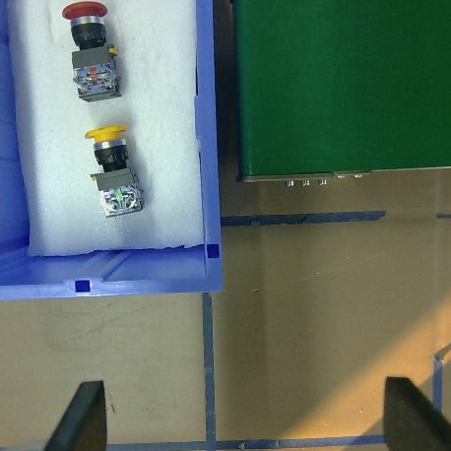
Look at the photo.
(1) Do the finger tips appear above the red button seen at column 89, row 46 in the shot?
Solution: no
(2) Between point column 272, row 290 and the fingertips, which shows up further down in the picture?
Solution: the fingertips
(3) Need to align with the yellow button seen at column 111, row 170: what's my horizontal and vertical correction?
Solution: left: 9.9 cm and up: 7.8 cm
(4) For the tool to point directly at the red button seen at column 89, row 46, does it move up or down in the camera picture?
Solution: up
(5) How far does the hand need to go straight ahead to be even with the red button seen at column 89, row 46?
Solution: approximately 26.2 cm
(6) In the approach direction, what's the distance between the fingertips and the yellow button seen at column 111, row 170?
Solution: approximately 26.0 cm
